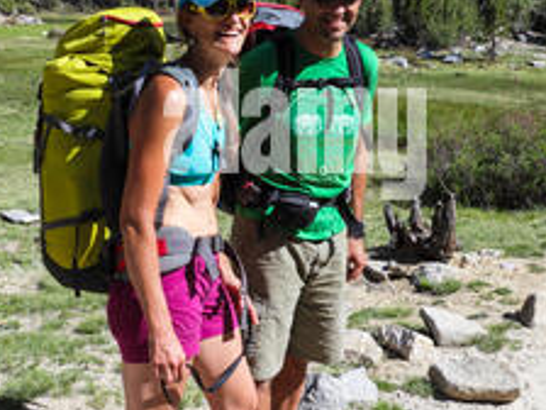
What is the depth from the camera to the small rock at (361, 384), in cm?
565.8
